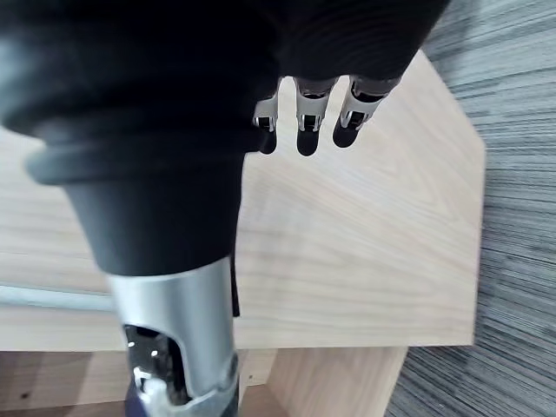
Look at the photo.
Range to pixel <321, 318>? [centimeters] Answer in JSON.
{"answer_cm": 30.0}

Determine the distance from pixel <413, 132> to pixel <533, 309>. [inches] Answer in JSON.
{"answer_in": 16.1}

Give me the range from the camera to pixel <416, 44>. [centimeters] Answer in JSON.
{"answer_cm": 7.3}

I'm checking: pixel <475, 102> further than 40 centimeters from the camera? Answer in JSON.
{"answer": true}

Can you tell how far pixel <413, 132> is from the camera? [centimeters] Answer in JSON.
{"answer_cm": 40.1}

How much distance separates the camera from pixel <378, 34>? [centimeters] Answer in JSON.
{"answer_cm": 6.2}

